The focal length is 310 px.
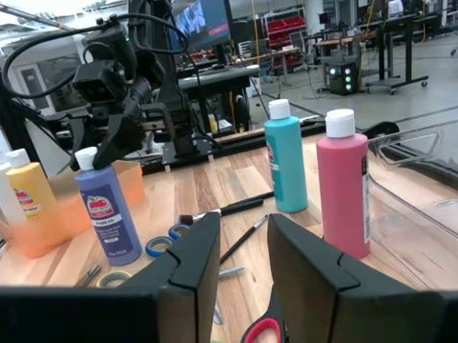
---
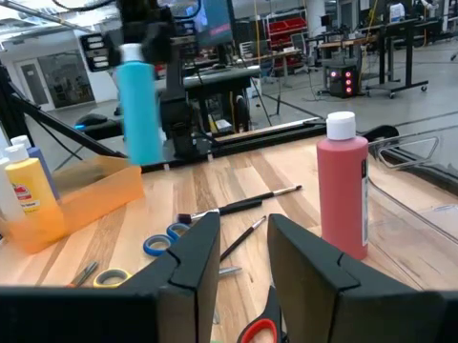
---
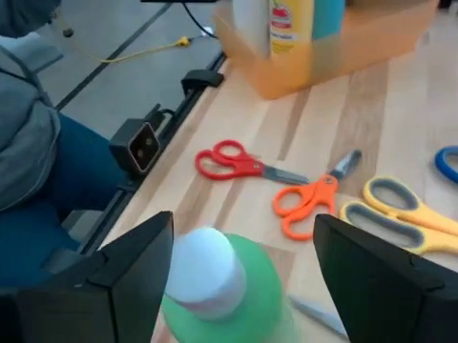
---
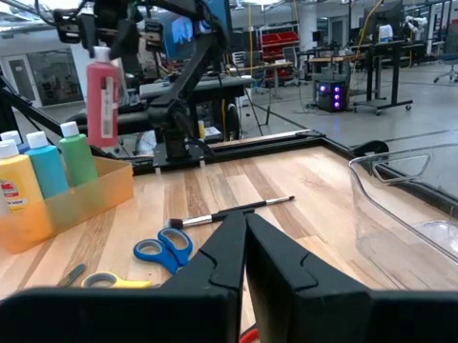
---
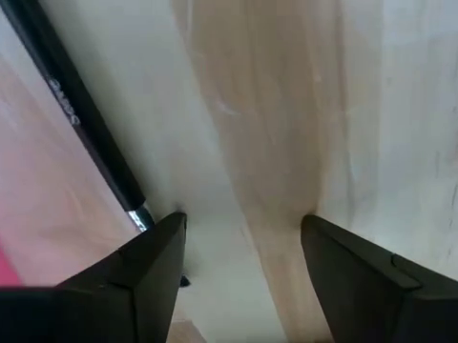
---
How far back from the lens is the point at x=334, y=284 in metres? 0.08 meters
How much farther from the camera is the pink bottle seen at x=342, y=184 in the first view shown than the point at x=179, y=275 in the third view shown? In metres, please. 0.20 meters
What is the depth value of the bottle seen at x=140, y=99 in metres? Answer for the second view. 0.39 meters
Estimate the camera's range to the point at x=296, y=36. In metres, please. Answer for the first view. 4.87 meters
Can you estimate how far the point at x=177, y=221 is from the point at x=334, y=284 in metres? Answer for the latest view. 0.05 meters
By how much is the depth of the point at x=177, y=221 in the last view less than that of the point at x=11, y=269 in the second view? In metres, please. 0.35 meters
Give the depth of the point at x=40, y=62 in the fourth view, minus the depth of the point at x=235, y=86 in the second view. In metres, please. 2.96 meters
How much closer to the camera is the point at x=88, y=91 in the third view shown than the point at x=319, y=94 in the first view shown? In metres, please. 2.93 meters
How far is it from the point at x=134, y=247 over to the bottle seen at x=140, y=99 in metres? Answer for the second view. 0.21 meters
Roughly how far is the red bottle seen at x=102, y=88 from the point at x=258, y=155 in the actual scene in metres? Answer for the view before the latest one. 0.41 meters
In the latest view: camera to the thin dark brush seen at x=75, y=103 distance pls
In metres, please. 0.08 meters
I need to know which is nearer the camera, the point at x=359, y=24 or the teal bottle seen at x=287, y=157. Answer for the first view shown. the teal bottle seen at x=287, y=157
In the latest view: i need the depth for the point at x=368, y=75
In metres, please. 0.09 meters
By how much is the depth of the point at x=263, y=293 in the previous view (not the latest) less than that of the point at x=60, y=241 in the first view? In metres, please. 0.43 meters
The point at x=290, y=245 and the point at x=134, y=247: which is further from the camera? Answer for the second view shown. the point at x=134, y=247
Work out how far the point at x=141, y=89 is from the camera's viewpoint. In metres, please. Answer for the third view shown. 2.04 meters
